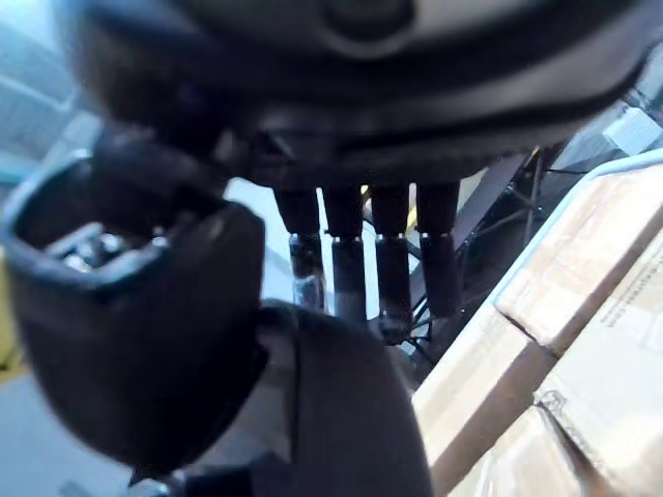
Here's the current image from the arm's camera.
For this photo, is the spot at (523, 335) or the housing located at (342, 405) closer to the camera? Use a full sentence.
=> Measured from the camera, the closer of the spot at (523, 335) and the housing located at (342, 405) is the housing located at (342, 405).
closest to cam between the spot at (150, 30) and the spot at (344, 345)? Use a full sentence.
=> Of the spot at (344, 345) and the spot at (150, 30), the one nearer the lens is the spot at (150, 30).
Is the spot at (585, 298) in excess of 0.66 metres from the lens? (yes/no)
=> No
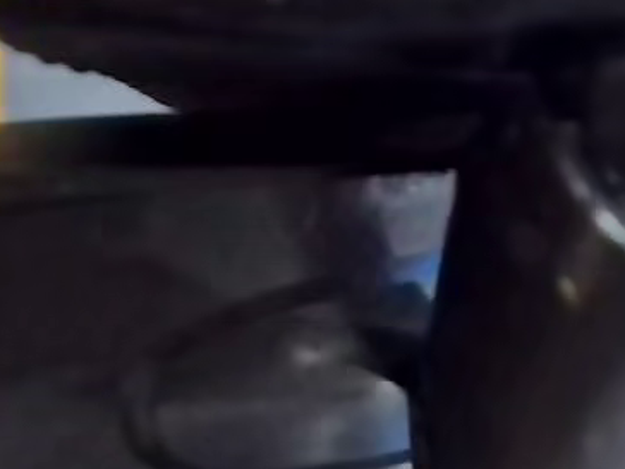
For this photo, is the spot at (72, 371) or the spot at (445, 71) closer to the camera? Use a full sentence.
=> Measured from the camera, the closer of the spot at (72, 371) and the spot at (445, 71) is the spot at (445, 71).
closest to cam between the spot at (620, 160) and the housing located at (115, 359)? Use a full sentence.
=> Of the housing located at (115, 359) and the spot at (620, 160), the one nearer the lens is the spot at (620, 160).
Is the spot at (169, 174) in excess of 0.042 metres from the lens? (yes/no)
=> Yes
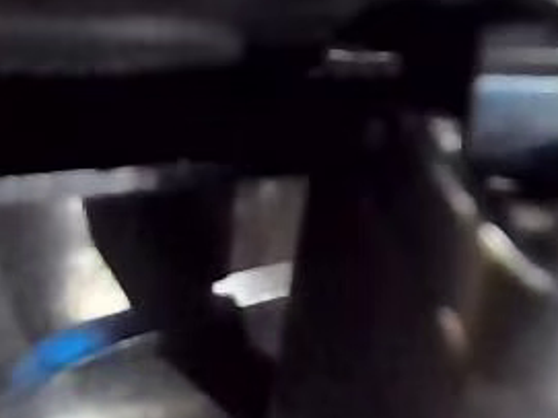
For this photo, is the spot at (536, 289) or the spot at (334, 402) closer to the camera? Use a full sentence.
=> Measured from the camera, the closer of the spot at (536, 289) and the spot at (334, 402) is the spot at (536, 289).
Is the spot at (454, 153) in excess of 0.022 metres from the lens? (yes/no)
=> Yes
